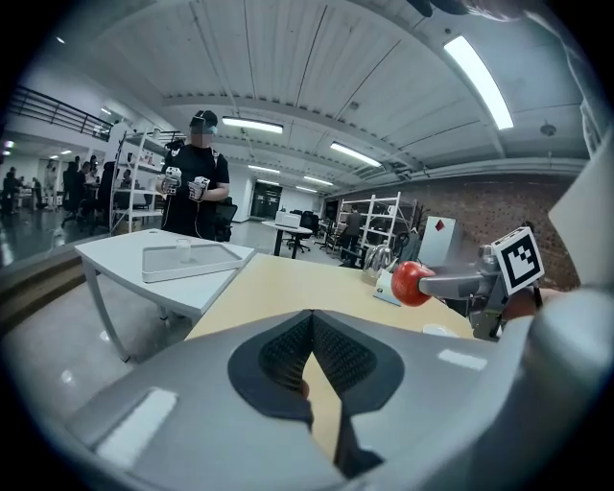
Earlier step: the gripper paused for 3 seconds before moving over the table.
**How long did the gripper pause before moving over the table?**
It paused for 3 seconds.

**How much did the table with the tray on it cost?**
Can't tell from a photo.

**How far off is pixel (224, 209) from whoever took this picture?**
Approximately 7.5 ft.

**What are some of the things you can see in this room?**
Tables, a tray, shelves, chairs, ceiling lights, people, a gripper and a round red object.

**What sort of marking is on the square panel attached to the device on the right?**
It has a blocky black-and-white pattern, like a fiducial marker.

